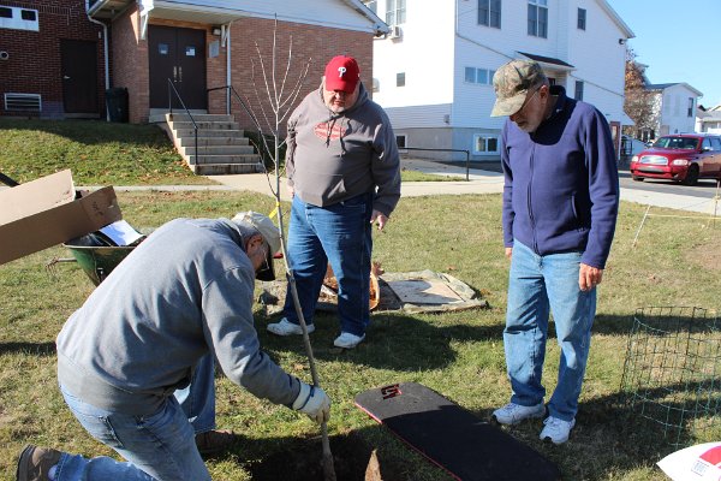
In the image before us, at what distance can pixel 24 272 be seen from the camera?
6.21 m

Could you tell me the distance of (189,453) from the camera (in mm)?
2375

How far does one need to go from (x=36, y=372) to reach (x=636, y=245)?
747 cm

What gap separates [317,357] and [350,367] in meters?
0.25

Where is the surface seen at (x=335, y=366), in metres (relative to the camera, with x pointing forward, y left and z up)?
(4.27, 0.17, -0.84)

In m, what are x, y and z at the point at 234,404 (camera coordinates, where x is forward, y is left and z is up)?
(3.73, 0.73, -0.96)

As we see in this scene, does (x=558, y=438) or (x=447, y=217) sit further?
(x=447, y=217)

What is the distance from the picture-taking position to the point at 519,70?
2949 millimetres

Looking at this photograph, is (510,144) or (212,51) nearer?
(510,144)

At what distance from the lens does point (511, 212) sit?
3.59 m

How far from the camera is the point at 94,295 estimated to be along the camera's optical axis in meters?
2.22

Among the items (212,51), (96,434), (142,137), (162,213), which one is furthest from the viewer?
(212,51)

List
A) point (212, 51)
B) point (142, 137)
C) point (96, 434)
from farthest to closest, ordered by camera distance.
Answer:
point (212, 51) > point (142, 137) > point (96, 434)

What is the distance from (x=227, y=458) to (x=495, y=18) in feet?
88.0

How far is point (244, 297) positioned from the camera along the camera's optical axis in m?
2.12

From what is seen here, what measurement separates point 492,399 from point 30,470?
8.36 feet

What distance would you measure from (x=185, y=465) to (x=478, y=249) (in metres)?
6.18

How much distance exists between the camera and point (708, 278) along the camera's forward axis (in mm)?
7012

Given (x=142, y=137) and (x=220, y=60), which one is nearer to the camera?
(x=142, y=137)

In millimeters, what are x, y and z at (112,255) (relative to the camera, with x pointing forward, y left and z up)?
(3998, 1557, -94)

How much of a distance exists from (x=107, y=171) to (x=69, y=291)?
25.5ft

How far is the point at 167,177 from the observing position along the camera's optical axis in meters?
13.0

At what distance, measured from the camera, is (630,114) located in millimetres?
50688
